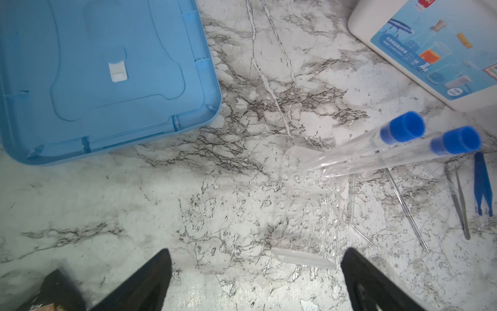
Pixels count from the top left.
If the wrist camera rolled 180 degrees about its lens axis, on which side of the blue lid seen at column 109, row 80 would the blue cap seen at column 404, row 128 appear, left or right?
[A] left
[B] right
A

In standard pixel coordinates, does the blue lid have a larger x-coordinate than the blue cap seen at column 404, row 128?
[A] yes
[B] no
B

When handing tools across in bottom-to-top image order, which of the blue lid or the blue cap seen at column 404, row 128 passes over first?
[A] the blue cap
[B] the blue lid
A

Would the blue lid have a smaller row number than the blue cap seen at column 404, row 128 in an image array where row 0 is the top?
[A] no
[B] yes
B

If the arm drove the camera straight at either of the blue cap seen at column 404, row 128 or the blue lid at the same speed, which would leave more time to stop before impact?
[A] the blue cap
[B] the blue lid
B

